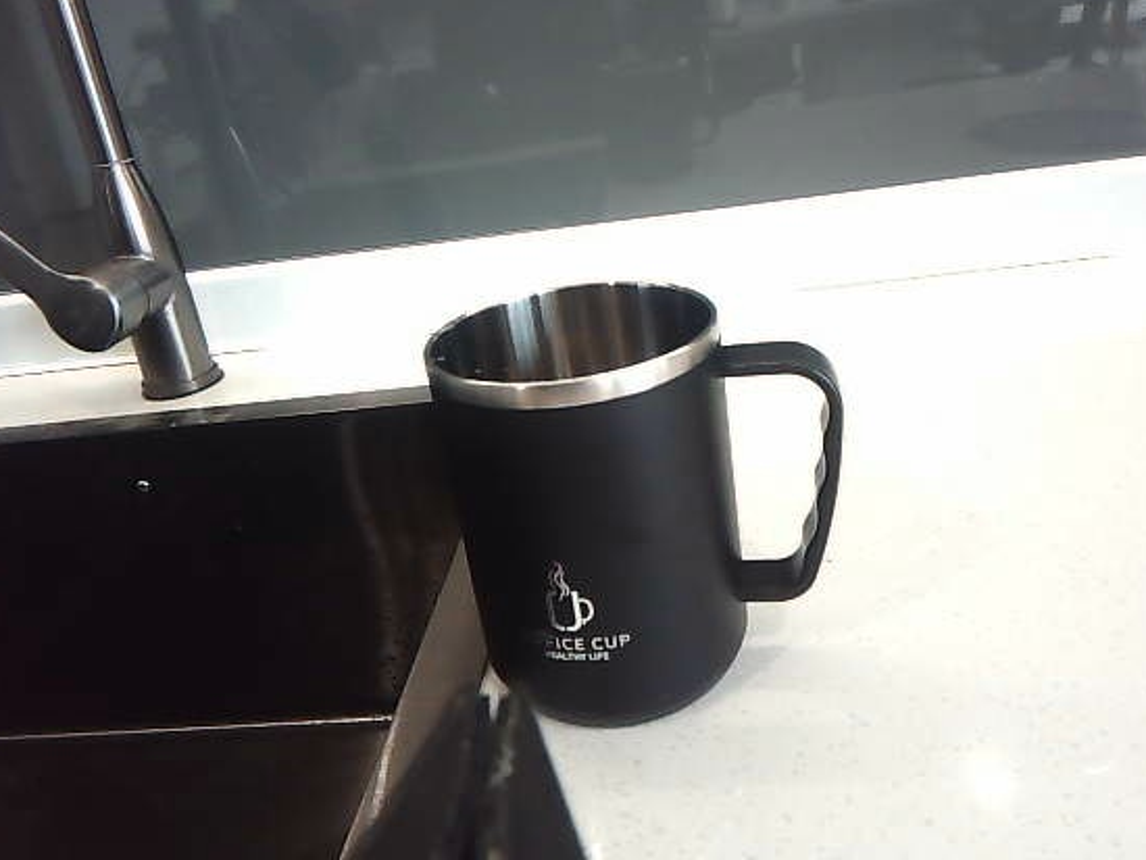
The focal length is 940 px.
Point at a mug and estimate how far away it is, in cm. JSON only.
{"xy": [607, 509], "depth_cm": 24.3}
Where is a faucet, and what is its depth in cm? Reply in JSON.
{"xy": [142, 228], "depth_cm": 56.2}
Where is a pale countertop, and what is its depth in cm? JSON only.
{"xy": [994, 550], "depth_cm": 32.6}
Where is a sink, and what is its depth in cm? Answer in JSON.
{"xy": [136, 571], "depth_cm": 54.9}
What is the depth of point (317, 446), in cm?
51.3
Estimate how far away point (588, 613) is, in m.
0.255
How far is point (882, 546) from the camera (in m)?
0.336
